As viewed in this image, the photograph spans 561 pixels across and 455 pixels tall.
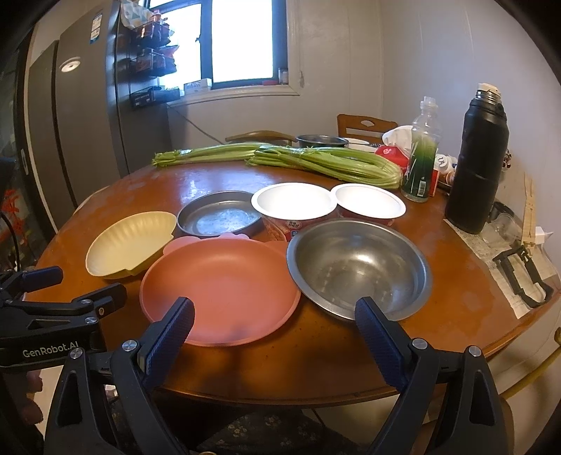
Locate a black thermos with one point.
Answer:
(479, 165)

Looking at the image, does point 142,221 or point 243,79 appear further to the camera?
point 243,79

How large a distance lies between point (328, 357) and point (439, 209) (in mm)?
414

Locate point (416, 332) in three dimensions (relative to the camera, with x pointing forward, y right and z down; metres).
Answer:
(0.165, 0.136, 0.091)

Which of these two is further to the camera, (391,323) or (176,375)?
(176,375)

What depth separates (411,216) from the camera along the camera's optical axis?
34.8 centimetres

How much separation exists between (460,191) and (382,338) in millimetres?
403

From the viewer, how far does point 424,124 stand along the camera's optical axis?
0.310 meters

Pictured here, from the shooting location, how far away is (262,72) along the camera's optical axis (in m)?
1.193

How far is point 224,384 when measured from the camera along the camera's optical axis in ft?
0.452

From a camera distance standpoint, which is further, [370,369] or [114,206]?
[114,206]

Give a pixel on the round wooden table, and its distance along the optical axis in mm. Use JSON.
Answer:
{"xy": [438, 314], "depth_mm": 177}

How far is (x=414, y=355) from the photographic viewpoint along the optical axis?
0.199 feet

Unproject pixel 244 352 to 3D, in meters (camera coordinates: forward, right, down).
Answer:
(0.162, -0.027, 0.095)

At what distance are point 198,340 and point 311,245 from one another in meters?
0.148

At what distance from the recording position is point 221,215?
34.5cm

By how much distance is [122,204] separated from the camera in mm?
412

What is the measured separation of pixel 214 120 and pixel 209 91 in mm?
229

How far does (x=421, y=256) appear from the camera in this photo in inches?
7.59
